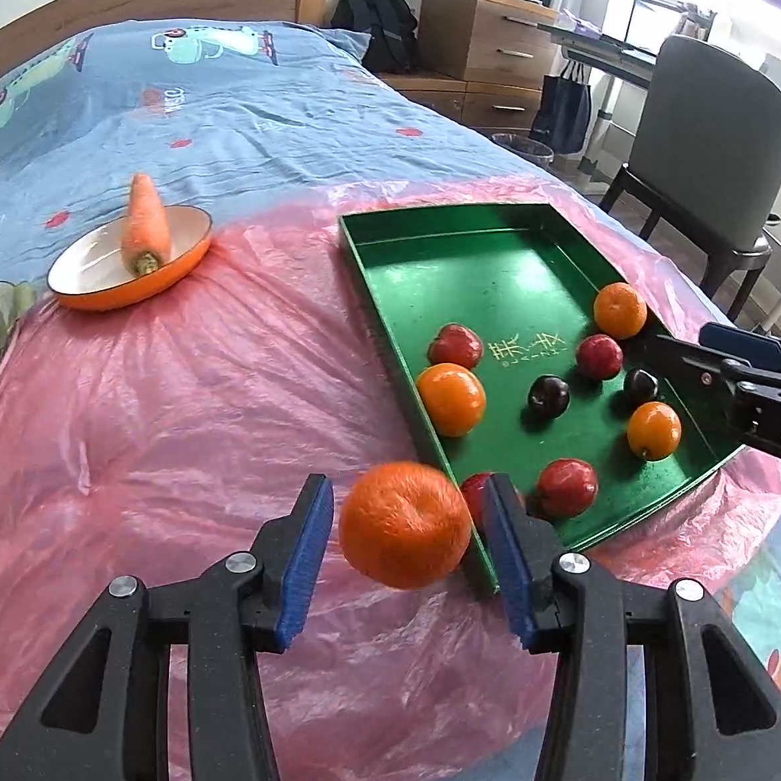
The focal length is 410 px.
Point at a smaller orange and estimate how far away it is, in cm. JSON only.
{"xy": [452, 394], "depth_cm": 21.7}
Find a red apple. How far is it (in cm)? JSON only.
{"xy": [566, 487], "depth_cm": 19.7}
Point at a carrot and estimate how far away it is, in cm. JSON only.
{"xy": [144, 229], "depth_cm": 28.3}
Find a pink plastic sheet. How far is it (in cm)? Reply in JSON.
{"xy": [137, 440], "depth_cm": 20.3}
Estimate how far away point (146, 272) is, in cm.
27.6
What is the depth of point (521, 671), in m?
0.150
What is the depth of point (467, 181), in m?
0.436
